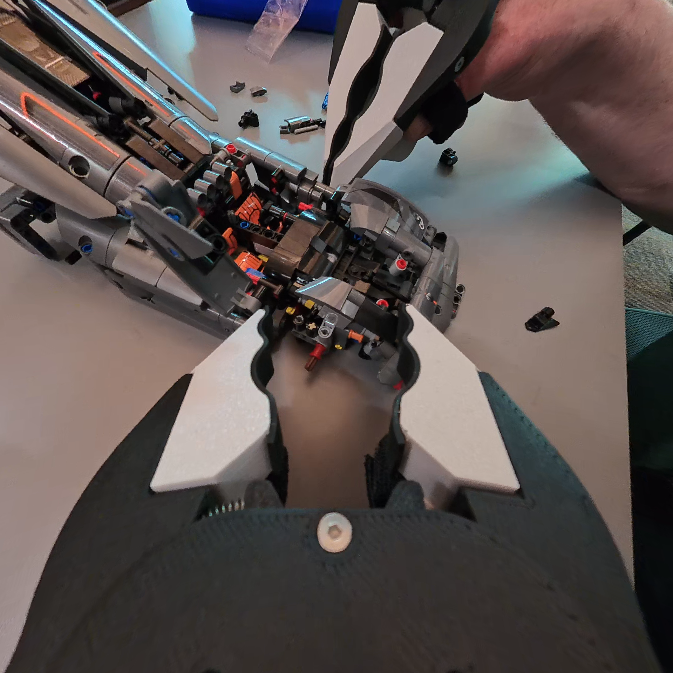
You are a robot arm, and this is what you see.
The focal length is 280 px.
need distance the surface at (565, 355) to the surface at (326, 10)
Roughly 18 in.
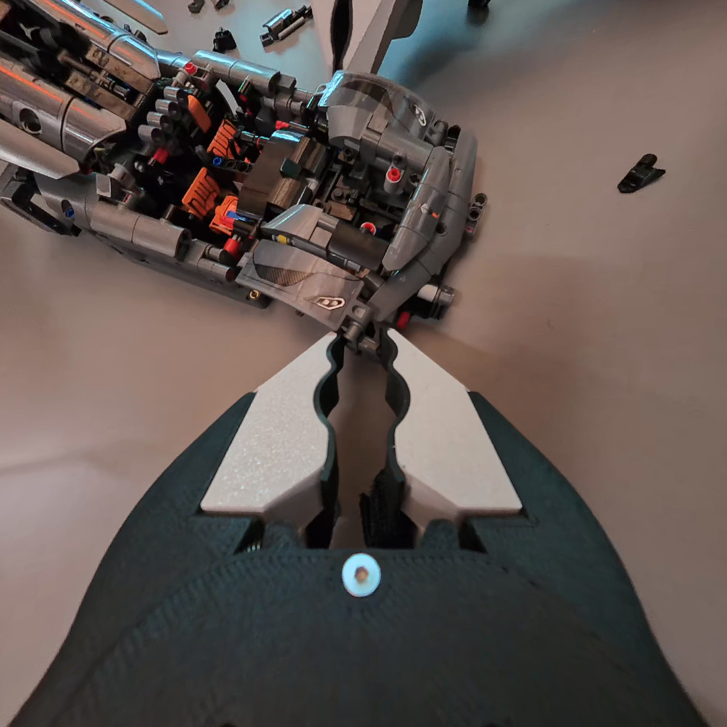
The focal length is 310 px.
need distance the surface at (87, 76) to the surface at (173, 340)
Roughly 5 in.
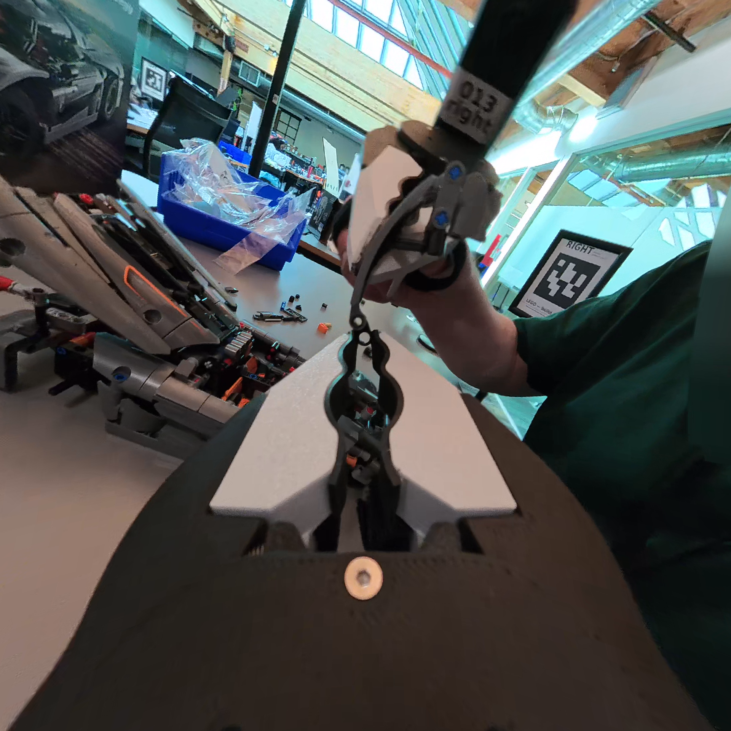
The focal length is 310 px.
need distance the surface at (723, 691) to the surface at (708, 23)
Roughly 172 in.
